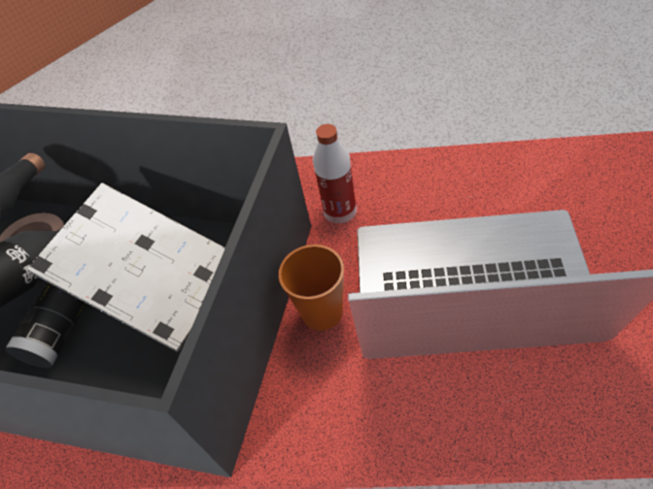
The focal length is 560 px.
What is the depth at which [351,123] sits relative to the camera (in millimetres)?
2340

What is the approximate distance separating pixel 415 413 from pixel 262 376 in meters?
0.211

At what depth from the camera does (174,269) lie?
2.593ft

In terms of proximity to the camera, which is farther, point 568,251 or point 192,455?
point 568,251

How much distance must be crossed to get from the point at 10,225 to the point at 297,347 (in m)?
0.583

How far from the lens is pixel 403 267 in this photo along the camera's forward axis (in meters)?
0.837

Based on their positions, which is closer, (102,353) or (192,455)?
(192,455)

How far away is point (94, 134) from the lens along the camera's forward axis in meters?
0.847

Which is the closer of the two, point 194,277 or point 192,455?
point 192,455

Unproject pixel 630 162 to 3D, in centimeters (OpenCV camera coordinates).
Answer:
(51.0, -13.8, 91.7)

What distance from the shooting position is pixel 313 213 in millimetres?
940

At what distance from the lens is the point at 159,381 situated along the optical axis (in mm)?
787

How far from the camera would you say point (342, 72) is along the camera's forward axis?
2.561 metres

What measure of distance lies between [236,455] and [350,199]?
0.409 metres

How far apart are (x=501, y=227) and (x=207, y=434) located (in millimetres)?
522

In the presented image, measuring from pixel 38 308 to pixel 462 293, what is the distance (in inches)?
23.44

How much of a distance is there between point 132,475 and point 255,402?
0.171 meters

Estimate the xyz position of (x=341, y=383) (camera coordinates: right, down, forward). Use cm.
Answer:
(2.1, 18.6, 75.1)

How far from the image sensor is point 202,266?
79.7 centimetres

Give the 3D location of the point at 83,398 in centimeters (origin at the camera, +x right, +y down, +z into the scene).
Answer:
(-23.1, 14.6, 54.8)

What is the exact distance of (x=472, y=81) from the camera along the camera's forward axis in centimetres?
240.9
